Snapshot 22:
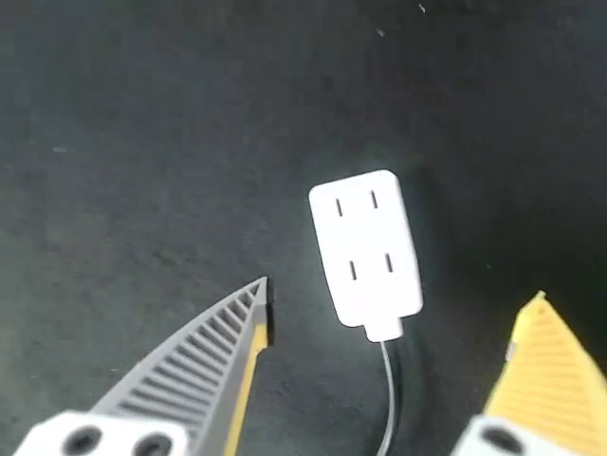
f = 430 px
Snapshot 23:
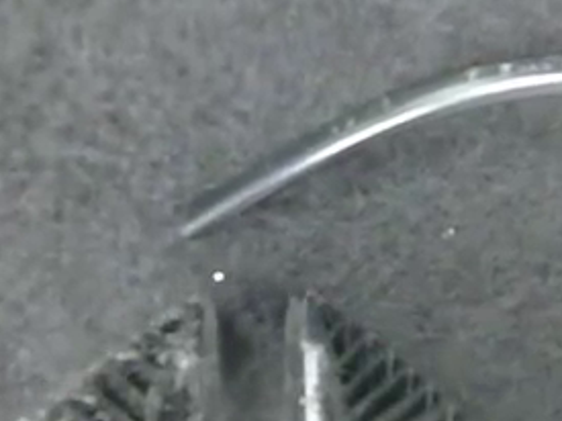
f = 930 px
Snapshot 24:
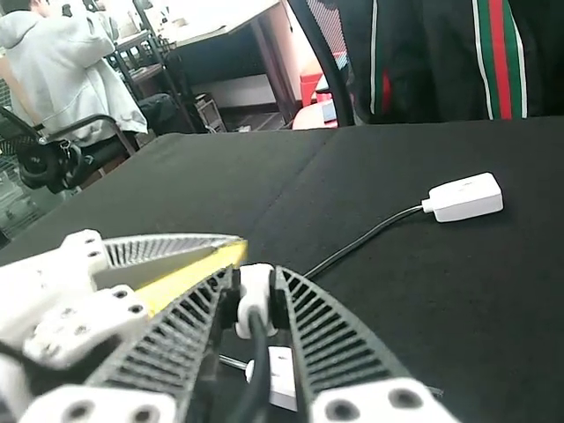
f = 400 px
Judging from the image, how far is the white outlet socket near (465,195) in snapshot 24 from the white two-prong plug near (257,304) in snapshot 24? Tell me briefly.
Close to 23.7 centimeters.
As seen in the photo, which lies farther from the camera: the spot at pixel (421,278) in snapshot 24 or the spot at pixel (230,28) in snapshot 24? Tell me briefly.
Farther: the spot at pixel (230,28) in snapshot 24
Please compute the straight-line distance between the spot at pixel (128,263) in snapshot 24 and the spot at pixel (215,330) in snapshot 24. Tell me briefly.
roughly 10.0 centimeters
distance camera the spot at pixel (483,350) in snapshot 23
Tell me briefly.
Roughly 12.6 centimeters from the viewpoint.
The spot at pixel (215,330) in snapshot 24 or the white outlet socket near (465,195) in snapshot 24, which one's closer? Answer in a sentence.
The spot at pixel (215,330) in snapshot 24 is closer to the camera.
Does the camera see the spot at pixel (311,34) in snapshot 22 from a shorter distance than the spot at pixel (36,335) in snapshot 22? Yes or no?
yes
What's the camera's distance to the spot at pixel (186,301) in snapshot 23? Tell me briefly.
That's 12.1 centimeters.
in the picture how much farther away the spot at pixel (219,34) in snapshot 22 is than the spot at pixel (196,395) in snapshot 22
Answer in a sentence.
The spot at pixel (219,34) in snapshot 22 is 9.1 centimeters farther back.
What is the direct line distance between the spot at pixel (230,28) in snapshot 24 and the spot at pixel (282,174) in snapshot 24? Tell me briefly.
That's roughly 163.2 centimeters.
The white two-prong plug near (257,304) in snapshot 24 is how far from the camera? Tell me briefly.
Its depth is about 11.8 centimeters.
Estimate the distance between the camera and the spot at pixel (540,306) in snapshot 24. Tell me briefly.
Maybe 22.9 centimeters.
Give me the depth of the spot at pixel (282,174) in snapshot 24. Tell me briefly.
46.9 centimeters.
